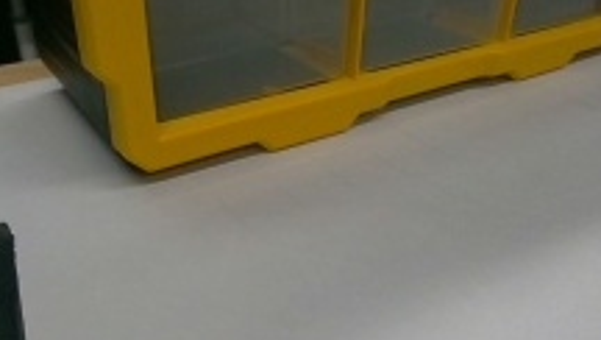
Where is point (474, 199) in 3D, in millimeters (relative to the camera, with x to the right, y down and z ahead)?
(80, 14, 287)

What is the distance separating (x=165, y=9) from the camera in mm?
265

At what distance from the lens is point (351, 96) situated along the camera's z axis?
33.5 cm

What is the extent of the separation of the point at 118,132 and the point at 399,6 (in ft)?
0.558

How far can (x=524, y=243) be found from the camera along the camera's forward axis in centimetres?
25.8

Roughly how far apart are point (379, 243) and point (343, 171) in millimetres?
62

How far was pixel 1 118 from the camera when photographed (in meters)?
0.348

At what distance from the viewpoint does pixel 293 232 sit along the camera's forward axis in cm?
25.9

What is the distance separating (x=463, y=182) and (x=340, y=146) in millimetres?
67

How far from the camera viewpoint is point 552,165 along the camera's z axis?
31.8cm

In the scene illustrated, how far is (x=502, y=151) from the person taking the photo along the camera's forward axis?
1.084ft

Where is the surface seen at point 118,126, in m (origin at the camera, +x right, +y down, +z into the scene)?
(-0.083, -0.019, 0.270)

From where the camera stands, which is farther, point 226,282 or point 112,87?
point 112,87

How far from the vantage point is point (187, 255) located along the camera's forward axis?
0.242 metres

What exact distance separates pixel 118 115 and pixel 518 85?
26.9 cm

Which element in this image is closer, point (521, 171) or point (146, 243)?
point (146, 243)

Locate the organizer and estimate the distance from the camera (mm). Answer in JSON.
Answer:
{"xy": [335, 9], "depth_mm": 320}

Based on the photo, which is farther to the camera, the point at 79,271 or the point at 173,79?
the point at 173,79
